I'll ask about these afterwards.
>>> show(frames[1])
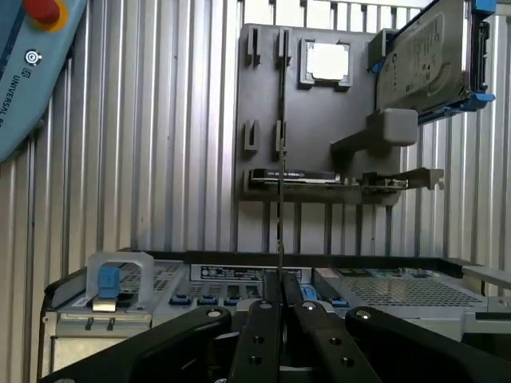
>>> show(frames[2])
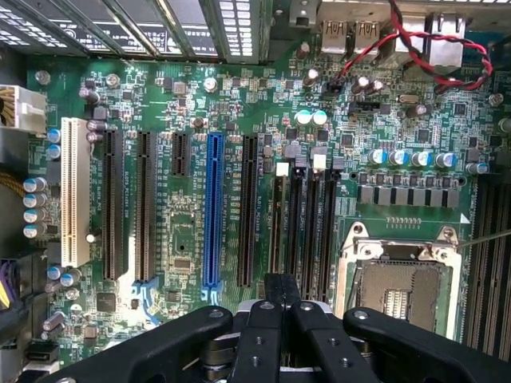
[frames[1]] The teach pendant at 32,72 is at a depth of 33 centimetres.
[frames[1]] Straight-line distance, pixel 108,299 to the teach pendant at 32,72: 27 centimetres.
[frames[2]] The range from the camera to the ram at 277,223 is 19 centimetres.
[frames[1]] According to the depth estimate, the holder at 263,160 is 38 centimetres from the camera.
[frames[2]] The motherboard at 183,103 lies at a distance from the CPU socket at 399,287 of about 17 centimetres.
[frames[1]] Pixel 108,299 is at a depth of 22 centimetres.
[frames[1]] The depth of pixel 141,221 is 38 centimetres.
